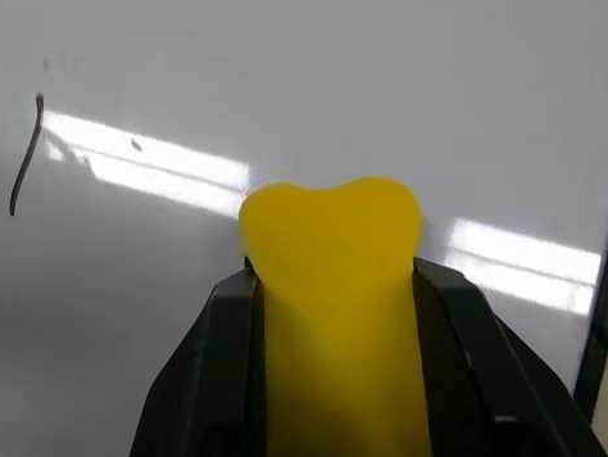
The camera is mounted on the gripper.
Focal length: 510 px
Which is at a greater distance from the camera, the surface at <357, 286> or the surface at <144, 429>?
surface at <357, 286>
Any idea how far the surface at <144, 429> is from the yellow rectangular eraser block near <331, 315>? [centimetres]
3.7
Estimate the camera's range to the yellow rectangular eraser block near <331, 315>. [centimetres]
8.7
Between the surface at <571, 308> and the surface at <357, 286>, what's the distance? [centimetres]
5.4
Camera distance of the surface at <267, 276>? [centimetres]
8.9
Distance from the surface at <331, 225> to the surface at <544, 229>? [centimetres]
5.3
Depth reading at the surface at <544, 229>? [centimetres]
11.5
Checking: how far is the surface at <287, 209> from the surface at <267, 276>? [centimetres]
1.4
